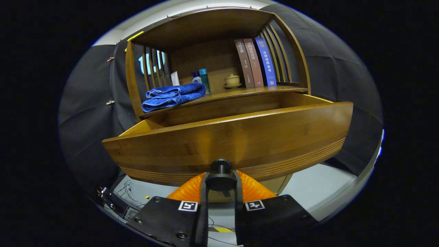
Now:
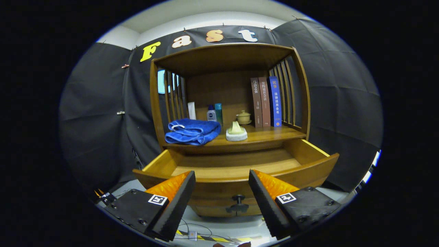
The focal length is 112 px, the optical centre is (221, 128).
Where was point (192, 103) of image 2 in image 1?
[174, 73]
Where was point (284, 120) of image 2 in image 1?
[279, 80]
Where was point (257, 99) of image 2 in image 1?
[244, 58]
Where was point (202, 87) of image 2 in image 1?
[186, 58]
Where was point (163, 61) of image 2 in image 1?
[140, 38]
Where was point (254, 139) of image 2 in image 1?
[243, 93]
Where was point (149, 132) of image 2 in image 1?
hidden
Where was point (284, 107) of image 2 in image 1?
[277, 67]
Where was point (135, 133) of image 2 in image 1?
[127, 120]
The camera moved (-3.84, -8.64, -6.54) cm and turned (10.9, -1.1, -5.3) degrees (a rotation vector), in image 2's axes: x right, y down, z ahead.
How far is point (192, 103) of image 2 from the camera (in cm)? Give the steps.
Same point in image 1: (174, 73)
Lens distortion: too large to triangulate
Depth: about 60.2 cm
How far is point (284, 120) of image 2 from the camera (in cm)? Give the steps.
Same point in image 1: (279, 80)
Lens distortion: too large to triangulate
Depth: about 49.9 cm
